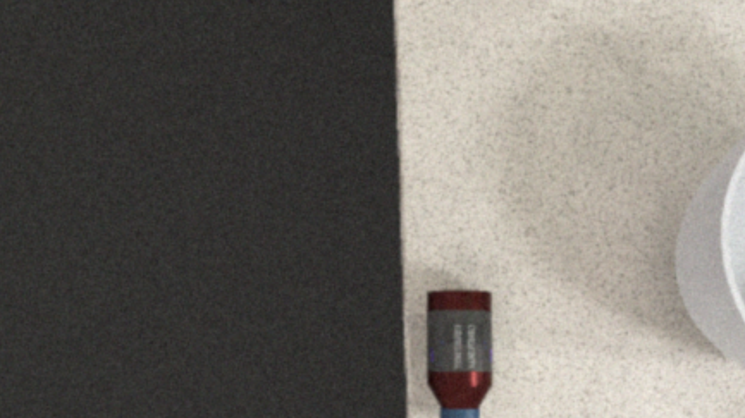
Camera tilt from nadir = 11°
